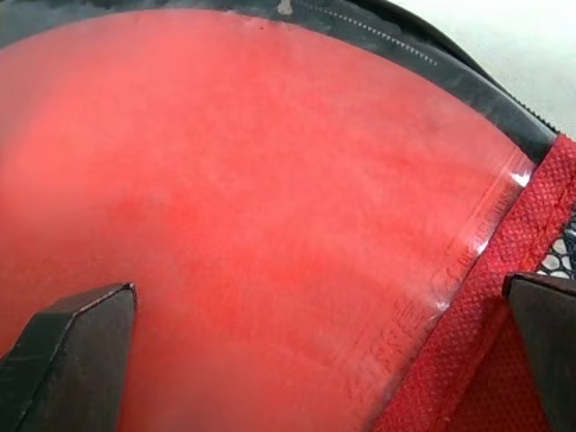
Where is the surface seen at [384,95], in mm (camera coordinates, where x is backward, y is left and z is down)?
(-141, -24, -30)

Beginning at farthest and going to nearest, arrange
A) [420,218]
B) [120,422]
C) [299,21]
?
[299,21]
[420,218]
[120,422]

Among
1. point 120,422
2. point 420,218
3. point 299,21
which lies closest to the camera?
point 120,422

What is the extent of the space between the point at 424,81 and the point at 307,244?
5.9cm

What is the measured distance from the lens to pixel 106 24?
147 mm

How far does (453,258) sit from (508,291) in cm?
1.3

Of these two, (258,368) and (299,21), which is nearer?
(258,368)

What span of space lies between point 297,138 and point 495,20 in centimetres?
11.1

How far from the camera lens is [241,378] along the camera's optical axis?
3.89 inches

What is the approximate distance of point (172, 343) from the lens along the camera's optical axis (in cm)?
10.1

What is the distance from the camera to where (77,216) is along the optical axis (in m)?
0.114

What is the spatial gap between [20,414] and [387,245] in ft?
0.253

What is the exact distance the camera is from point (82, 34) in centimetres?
14.3

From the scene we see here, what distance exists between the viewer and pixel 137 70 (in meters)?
0.139

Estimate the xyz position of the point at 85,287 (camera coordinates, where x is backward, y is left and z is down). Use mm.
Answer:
(-105, 40, 14)

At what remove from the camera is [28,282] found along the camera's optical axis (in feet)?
0.344

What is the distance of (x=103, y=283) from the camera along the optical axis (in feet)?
0.349

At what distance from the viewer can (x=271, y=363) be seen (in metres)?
0.101

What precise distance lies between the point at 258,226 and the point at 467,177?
49 mm

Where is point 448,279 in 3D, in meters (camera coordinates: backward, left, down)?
(-0.111, -0.032, 0.013)

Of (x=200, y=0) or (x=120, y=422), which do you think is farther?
(x=200, y=0)

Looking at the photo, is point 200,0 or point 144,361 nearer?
point 144,361

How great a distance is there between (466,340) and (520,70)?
11.6cm
